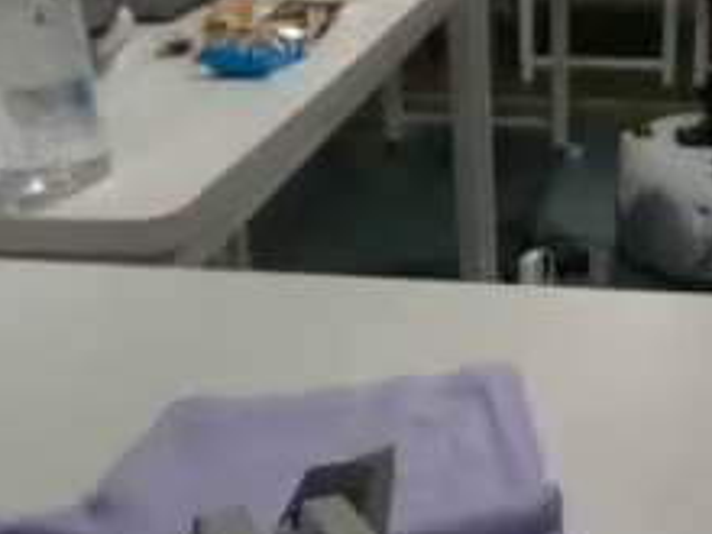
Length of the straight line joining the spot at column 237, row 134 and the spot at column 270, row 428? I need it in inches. They're about 15.4 inches apart.
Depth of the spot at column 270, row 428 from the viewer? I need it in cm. Looks like 46.1 centimeters.
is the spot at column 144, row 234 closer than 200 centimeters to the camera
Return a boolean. True
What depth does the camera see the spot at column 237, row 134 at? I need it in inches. Depth: 32.0 inches.
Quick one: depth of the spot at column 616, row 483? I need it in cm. 40.4 centimeters.
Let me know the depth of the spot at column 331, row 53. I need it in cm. Estimated at 102.6 centimeters.
